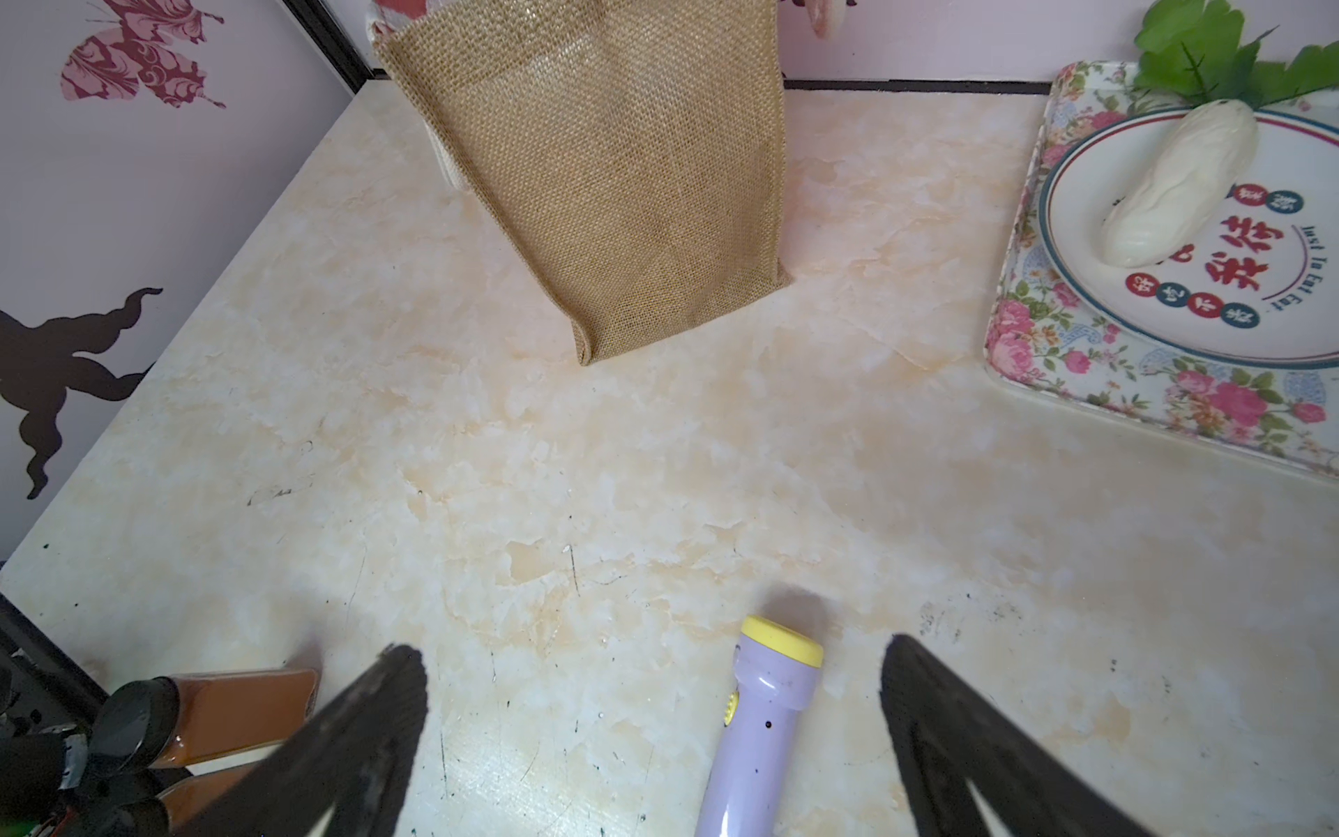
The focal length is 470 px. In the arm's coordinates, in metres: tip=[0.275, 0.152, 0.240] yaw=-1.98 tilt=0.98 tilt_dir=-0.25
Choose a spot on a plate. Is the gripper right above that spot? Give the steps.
Plate: at (1192, 300)
Spot straight below the gripper: (735, 673)
Offset right in the image ≈ 0.312 m
Offset up in the image ≈ 0.202 m
Image right, in the arm's axes = (cos(yaw), sin(yaw)) = (cos(-1.98), sin(-1.98)) = (-0.398, -0.917)
Image up, in the arm's axes = (-sin(yaw), cos(yaw)) = (0.917, -0.398)
Move = offset right × image right + offset up × image up = 0.312 × (-0.398, -0.917) + 0.202 × (0.917, -0.398) = (0.061, -0.367) m
New position = tip + move = (0.275, 0.152) + (0.061, -0.367) = (0.336, -0.215) m
Length of the move = √(0.061² + (-0.367)²) = 0.372 m
Lined up (within 0.02 m)? 0.372 ≥ 0.02, so no
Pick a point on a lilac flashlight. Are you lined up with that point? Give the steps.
Lilac flashlight: at (778, 658)
Spot straight below the gripper: (735, 673)
Offset right in the image ≈ 0.025 m
Offset up in the image ≈ 0.007 m
Image right, in the arm's axes = (cos(yaw), sin(yaw)) = (cos(-1.98), sin(-1.98)) = (-0.398, -0.917)
Image up, in the arm's axes = (-sin(yaw), cos(yaw)) = (0.917, -0.398)
Move = offset right × image right + offset up × image up = 0.025 × (-0.398, -0.917) + 0.007 × (0.917, -0.398) = (-0.004, -0.026) m
New position = tip + move = (0.275, 0.152) + (-0.004, -0.026) = (0.271, 0.126) m
Length of the move = √((-0.004)² + (-0.026)²) = 0.026 m
Lined up (within 0.02 m)? 0.026 ≥ 0.02, so no
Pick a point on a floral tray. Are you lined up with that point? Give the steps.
Floral tray: at (1057, 350)
Spot straight below the gripper: (735, 673)
Offset right in the image ≈ 0.230 m
Offset up in the image ≈ 0.183 m
Image right, in the arm's axes = (cos(yaw), sin(yaw)) = (cos(-1.98), sin(-1.98)) = (-0.398, -0.917)
Image up, in the arm's axes = (-sin(yaw), cos(yaw)) = (0.917, -0.398)
Move = offset right × image right + offset up × image up = 0.230 × (-0.398, -0.917) + 0.183 × (0.917, -0.398) = (0.076, -0.284) m
New position = tip + move = (0.275, 0.152) + (0.076, -0.284) = (0.351, -0.132) m
Length of the move = √(0.076² + (-0.284)²) = 0.294 m
Lined up (within 0.02 m)? 0.294 ≥ 0.02, so no
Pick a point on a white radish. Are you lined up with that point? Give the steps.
White radish: at (1206, 152)
Spot straight below the gripper: (735, 673)
Offset right in the image ≈ 0.315 m
Offset up in the image ≈ 0.269 m
Image right, in the arm's axes = (cos(yaw), sin(yaw)) = (cos(-1.98), sin(-1.98)) = (-0.398, -0.917)
Image up, in the arm's axes = (-sin(yaw), cos(yaw)) = (0.917, -0.398)
Move = offset right × image right + offset up × image up = 0.315 × (-0.398, -0.917) + 0.269 × (0.917, -0.398) = (0.121, -0.396) m
New position = tip + move = (0.275, 0.152) + (0.121, -0.396) = (0.396, -0.244) m
Length of the move = √(0.121² + (-0.396)²) = 0.414 m
Lined up (within 0.02 m)? 0.414 ≥ 0.02, so no
